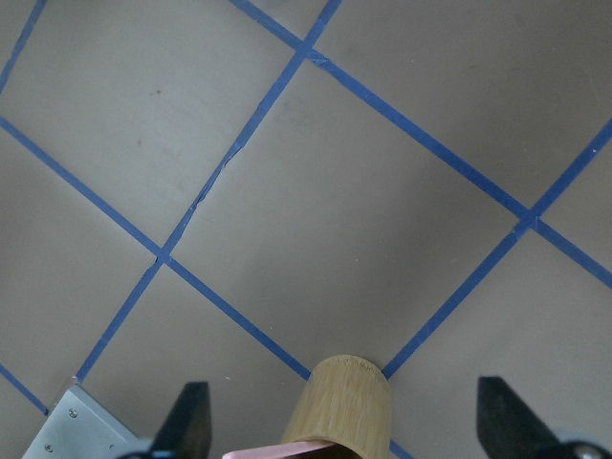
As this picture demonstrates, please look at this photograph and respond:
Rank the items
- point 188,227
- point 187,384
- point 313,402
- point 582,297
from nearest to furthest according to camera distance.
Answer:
point 313,402 < point 582,297 < point 188,227 < point 187,384

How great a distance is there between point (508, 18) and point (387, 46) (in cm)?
9.4

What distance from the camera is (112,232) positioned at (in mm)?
451

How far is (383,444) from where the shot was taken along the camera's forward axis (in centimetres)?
32.4

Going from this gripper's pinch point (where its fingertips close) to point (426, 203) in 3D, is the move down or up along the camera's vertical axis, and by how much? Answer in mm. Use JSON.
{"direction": "up", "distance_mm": 80}

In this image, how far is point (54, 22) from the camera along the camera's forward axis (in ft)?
1.411

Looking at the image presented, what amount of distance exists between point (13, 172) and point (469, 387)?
50.1cm

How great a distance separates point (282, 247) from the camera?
41.4 centimetres

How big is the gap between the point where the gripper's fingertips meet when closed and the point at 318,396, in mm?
202

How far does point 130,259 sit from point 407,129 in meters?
0.298

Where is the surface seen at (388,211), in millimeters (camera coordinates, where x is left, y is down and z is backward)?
(-70, -16, -388)

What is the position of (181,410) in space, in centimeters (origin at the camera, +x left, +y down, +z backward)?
(3.6, 5.1, -12.5)

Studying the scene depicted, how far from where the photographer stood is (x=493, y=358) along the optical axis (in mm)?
387

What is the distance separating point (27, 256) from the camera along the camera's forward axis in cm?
47.8

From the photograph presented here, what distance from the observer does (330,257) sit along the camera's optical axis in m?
0.406

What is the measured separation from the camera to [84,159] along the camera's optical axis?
44.5cm

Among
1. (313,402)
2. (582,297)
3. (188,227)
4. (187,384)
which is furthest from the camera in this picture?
(187,384)

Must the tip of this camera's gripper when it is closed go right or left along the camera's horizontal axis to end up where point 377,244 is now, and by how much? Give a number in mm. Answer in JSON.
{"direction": "right", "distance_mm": 50}

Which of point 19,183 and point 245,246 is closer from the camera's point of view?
point 245,246

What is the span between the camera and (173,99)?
16.36 inches

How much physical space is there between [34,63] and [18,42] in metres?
0.028

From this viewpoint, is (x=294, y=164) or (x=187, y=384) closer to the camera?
(x=294, y=164)

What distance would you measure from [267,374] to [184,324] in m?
0.098

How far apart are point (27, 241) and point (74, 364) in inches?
5.64

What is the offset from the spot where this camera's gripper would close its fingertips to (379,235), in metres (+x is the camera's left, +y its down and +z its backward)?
(-0.051, -0.052, -0.233)

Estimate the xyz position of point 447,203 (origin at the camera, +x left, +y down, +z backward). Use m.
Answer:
(-0.118, -0.022, -0.377)
